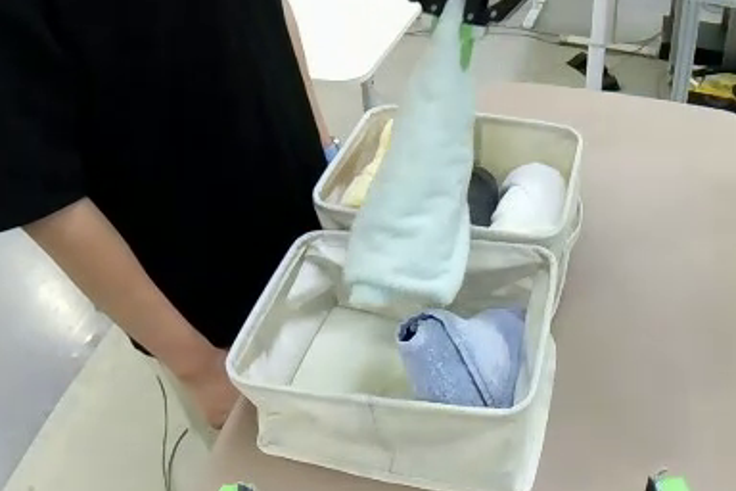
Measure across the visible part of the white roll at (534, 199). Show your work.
True size ≈ 7.2 cm
Opposite edges: (503, 196), (564, 202)
Size in pixels = √((564 − 503)² + (202 − 196)²) = 61 px
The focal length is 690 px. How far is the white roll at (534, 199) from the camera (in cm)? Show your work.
Depth = focal length × true size ÷ size in pixels = 690 × 7.2 ÷ 61 = 81.4 cm
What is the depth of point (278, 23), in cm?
75.1
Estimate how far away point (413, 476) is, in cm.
64.3
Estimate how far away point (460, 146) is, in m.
0.516
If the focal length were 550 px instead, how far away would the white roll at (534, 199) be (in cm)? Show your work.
Depth = focal length × true size ÷ size in pixels = 550 × 7.2 ÷ 61 = 64.9 cm
